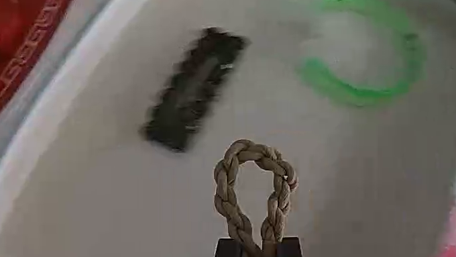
To pick up the black hair clip @ 197,80, how wide is it across? Use m. A rough figure will do. Leave out the unit.
0.03
Report the depth value at the white tray. Use m. A rough figure will do. Leave out the unit.
0.19
Find the distance between the black hair clip @ 197,80 and the camera. Use m. A rough figure will do. Leave out the unit.
0.22
What distance is there between the white tray @ 86,231 and the black hair clip @ 197,80? Use m. A rough figure will do. Leave out the unit.
0.10
